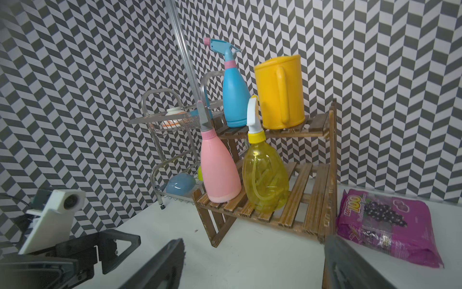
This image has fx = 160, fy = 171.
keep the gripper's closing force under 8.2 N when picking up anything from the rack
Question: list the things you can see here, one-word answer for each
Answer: bottles, jug, rack, packet, gripper

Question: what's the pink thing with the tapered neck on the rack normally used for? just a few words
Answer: spraying liquid

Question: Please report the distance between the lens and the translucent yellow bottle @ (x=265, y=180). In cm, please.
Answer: 29.3 cm.

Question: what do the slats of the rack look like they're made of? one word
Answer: wood

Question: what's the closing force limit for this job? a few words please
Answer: under 8.2 N

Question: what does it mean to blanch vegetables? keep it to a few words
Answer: boil briefly, then chill

